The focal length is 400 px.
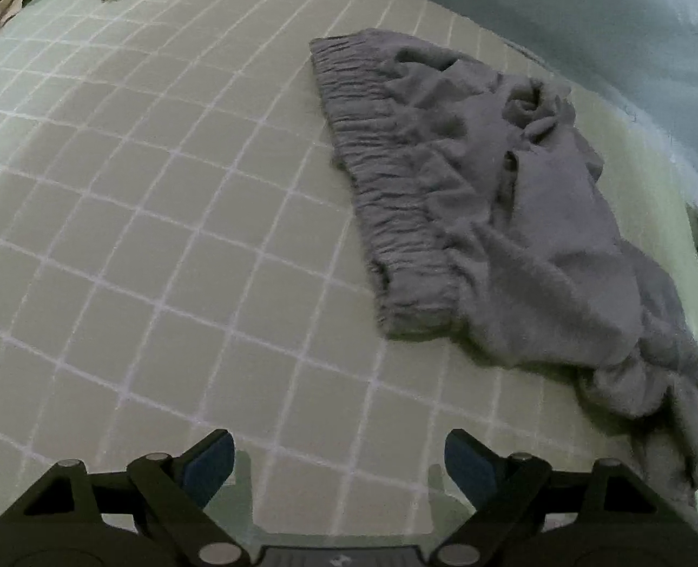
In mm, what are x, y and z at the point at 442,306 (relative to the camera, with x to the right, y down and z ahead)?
(51, 12, 218)

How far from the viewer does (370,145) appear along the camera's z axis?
26.2cm

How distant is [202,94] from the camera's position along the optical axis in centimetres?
25.4

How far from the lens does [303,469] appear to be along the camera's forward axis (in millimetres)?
175

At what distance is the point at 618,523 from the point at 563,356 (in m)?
0.204

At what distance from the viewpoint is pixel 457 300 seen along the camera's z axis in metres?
0.221

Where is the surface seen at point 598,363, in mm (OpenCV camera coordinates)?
(173, 49, 237)

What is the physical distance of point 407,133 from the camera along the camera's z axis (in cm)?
26.5

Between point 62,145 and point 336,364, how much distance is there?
0.226 m

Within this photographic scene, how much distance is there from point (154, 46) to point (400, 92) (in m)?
0.204

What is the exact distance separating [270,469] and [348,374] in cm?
6.2

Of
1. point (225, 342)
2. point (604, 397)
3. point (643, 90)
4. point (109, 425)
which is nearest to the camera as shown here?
point (109, 425)

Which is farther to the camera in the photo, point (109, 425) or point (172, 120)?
point (172, 120)

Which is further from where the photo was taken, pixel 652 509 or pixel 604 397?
pixel 604 397

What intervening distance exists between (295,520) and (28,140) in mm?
289

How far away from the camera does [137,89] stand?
0.240m

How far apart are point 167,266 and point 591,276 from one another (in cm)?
26.8

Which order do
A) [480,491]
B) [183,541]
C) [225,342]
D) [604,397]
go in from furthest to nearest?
[604,397], [225,342], [480,491], [183,541]

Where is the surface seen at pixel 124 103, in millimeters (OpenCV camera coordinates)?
(-154, -132, 232)

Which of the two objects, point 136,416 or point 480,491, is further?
point 136,416

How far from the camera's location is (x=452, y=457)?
122 millimetres

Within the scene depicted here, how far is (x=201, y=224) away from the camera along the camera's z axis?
8.34 inches

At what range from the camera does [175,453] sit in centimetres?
15.9
